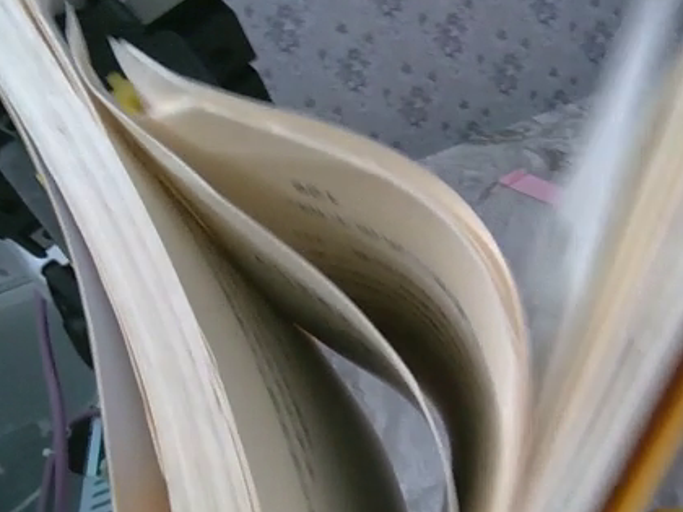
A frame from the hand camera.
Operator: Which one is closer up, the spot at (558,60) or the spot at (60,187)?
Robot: the spot at (60,187)
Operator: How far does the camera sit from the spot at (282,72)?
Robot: around 27.7in
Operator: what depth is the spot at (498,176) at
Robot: around 25.1in
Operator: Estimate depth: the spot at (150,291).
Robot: around 2.8in
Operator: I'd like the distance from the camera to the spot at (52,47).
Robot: around 3.2in
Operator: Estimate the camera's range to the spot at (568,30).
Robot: around 29.2in
